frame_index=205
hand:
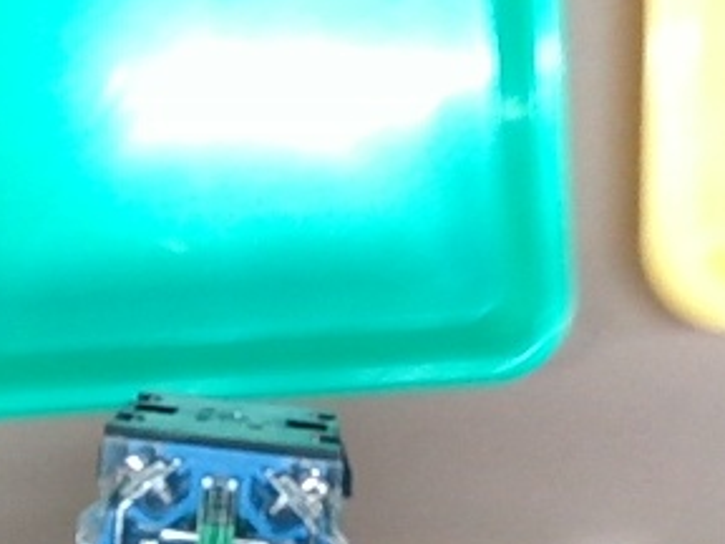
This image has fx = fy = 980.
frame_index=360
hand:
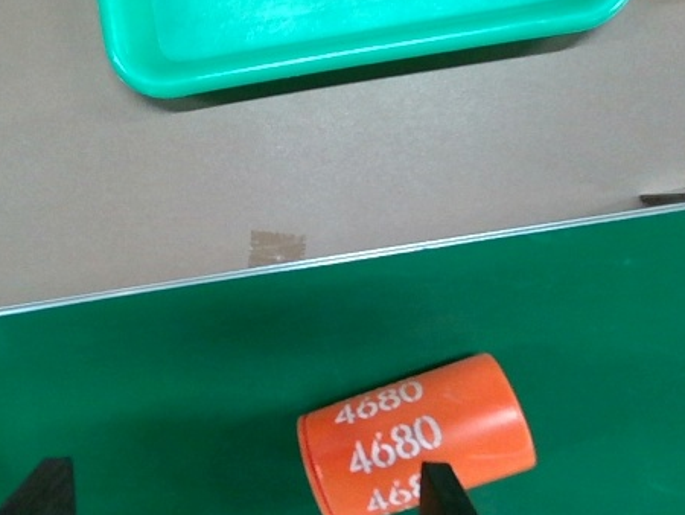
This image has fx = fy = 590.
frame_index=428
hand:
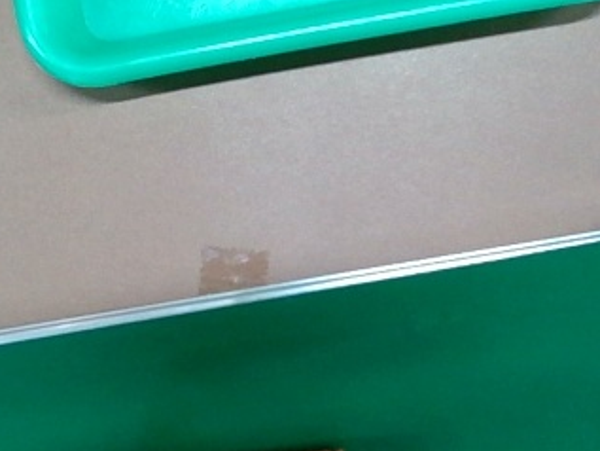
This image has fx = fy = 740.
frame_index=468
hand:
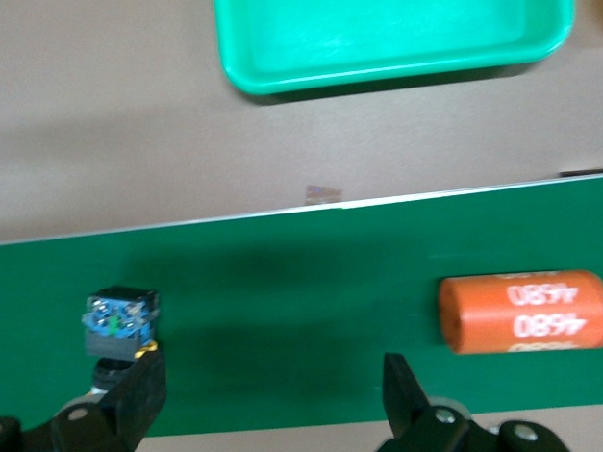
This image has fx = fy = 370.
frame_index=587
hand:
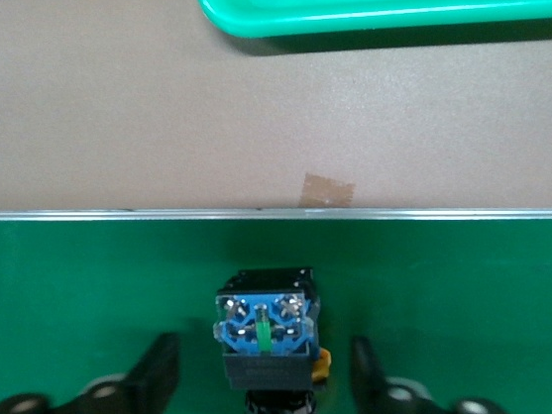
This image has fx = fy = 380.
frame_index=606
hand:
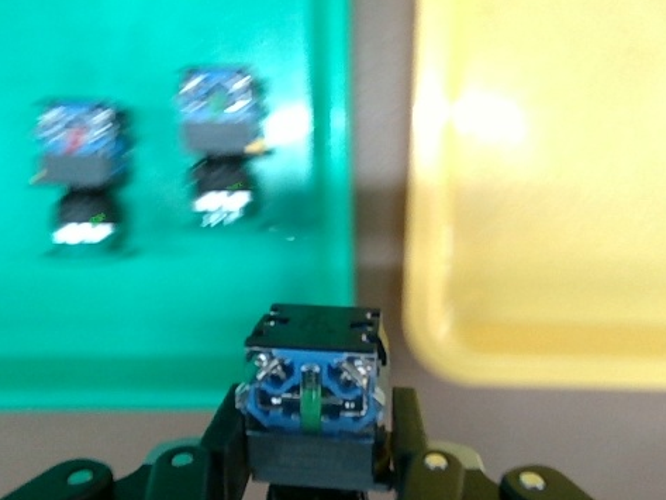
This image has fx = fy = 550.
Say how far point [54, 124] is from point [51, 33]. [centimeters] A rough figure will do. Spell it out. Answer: Six centimetres.
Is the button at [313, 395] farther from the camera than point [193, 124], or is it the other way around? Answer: Point [193, 124].
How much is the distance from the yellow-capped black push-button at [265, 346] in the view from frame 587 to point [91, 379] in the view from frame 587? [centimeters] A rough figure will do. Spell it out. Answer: Eleven centimetres.
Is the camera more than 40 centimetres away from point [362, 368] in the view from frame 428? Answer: No.
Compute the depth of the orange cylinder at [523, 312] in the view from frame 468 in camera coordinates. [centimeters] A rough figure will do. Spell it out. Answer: Twenty-one centimetres.
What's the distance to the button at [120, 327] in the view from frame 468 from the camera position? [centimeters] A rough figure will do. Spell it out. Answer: Twenty-three centimetres.
